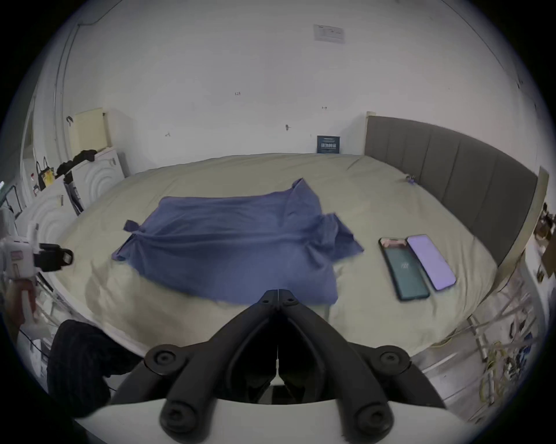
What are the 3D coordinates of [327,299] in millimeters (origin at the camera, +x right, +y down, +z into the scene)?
(77, 120, 229)

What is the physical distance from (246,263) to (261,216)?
0.153 m

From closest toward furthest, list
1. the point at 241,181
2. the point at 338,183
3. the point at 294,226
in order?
the point at 294,226 → the point at 338,183 → the point at 241,181

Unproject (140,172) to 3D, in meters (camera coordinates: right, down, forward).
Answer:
(-1.363, -0.500, 1.208)

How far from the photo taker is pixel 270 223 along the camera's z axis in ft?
1.278

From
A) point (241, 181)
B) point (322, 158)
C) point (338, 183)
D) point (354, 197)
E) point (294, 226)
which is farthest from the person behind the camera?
point (322, 158)

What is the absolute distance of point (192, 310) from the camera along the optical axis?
0.225 metres

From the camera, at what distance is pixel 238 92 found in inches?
35.62

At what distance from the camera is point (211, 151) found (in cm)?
115.3

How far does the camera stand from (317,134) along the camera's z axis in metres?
1.084

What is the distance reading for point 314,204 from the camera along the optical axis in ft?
1.385

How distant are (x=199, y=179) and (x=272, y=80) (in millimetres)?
864

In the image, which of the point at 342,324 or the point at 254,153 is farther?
the point at 254,153

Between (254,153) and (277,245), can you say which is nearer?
(277,245)

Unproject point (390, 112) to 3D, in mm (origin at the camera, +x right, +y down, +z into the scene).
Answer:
(896, -878, 913)

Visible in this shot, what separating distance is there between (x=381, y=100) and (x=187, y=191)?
145.2cm

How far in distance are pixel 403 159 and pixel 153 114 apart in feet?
5.892

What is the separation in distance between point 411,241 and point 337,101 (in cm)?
110.5

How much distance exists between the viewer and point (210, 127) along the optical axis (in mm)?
1041

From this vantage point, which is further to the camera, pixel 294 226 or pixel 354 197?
pixel 354 197

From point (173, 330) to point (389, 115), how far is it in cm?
165.1

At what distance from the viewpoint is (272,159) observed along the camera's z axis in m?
0.889

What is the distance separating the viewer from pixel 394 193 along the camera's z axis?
1.596 ft
